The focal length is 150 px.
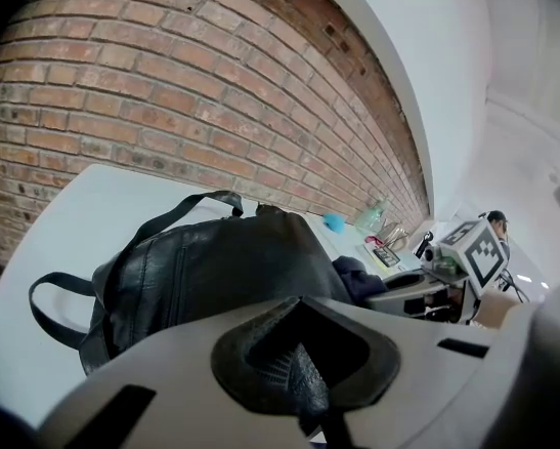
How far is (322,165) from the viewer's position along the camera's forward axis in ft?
1.967

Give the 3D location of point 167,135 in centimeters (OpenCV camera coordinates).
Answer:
(-30.5, -23.3, 33.7)

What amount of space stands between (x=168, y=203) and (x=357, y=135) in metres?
0.720

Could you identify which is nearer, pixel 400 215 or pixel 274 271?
pixel 274 271

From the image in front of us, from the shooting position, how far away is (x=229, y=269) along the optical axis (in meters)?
0.175

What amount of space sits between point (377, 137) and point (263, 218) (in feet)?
2.385

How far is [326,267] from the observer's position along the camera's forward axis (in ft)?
0.609

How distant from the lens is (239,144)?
432mm

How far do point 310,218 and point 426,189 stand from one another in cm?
147.4

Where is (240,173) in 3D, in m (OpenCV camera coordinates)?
(-0.133, -0.166, 0.493)

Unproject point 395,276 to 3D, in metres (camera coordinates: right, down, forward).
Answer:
(0.179, 0.082, 0.196)

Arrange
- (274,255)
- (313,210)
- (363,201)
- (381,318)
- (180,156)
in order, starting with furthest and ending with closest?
(363,201)
(313,210)
(180,156)
(274,255)
(381,318)

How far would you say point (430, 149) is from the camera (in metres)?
0.585

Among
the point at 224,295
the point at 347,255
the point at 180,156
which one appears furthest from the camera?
the point at 347,255

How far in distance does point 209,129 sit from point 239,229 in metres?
0.336

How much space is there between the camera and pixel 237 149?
17.28 inches

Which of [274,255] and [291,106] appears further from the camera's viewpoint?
[291,106]

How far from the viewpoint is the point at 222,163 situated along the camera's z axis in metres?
0.450

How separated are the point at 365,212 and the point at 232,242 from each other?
3.222ft

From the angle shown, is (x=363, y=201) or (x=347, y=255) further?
(x=363, y=201)

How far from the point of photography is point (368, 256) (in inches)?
24.84

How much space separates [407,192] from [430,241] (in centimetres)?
180.1

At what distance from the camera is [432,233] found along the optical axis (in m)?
2.026
